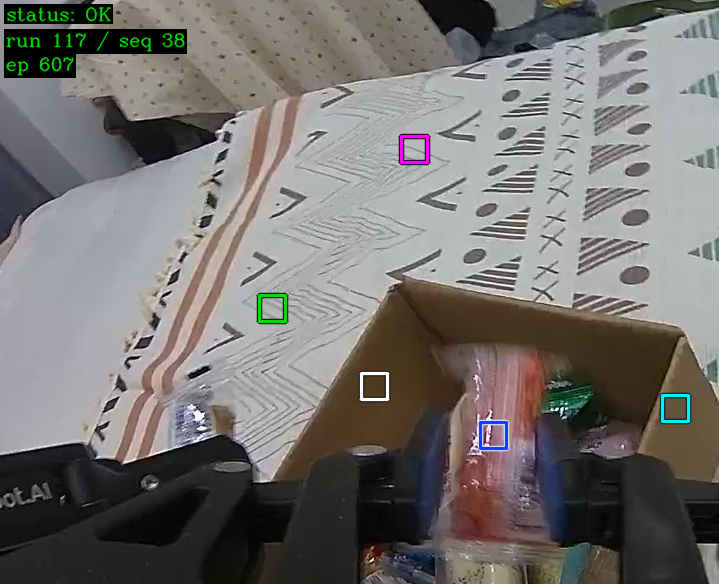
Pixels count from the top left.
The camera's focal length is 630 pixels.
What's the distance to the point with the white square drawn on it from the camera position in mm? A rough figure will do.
307
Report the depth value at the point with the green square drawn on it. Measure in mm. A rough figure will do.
550
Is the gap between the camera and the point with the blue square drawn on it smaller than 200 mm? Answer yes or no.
Yes
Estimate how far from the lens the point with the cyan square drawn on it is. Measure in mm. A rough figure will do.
194
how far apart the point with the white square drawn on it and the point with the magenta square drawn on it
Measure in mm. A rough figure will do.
319
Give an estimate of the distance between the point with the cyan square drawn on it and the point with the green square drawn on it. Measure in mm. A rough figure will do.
401
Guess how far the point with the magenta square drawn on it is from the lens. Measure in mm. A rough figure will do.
569
